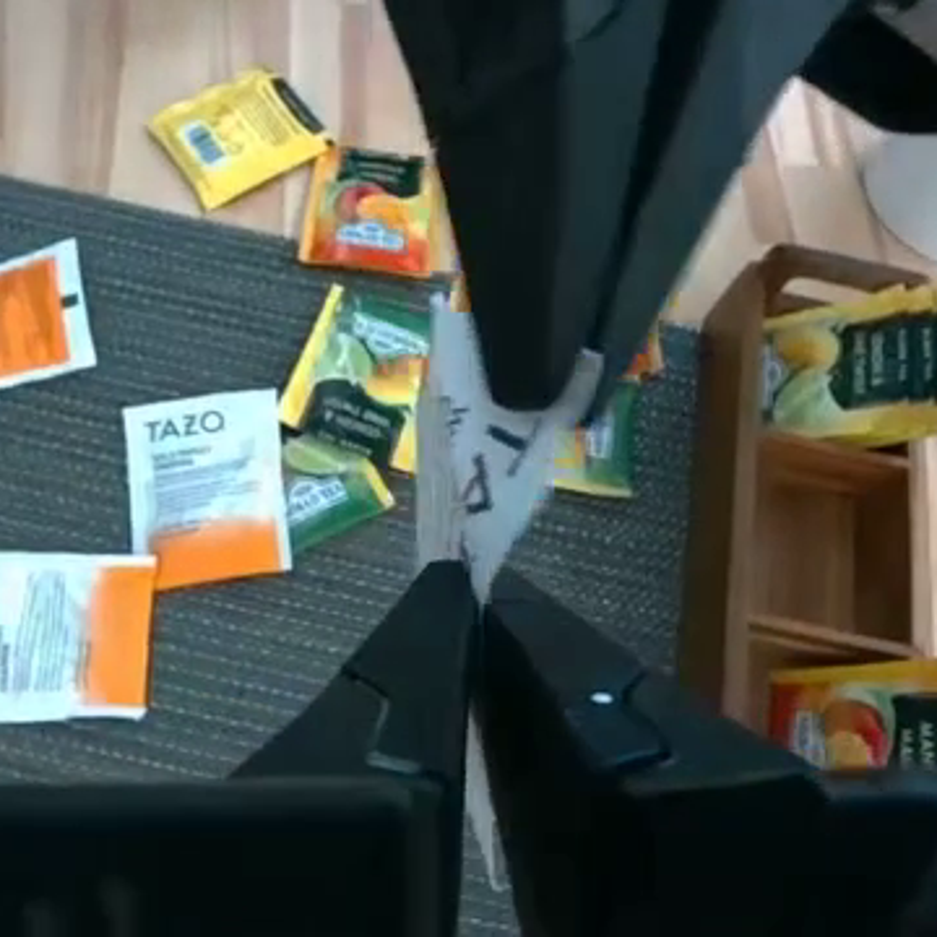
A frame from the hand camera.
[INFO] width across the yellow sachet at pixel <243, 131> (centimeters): 7
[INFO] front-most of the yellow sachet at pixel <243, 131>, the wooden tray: wooden tray
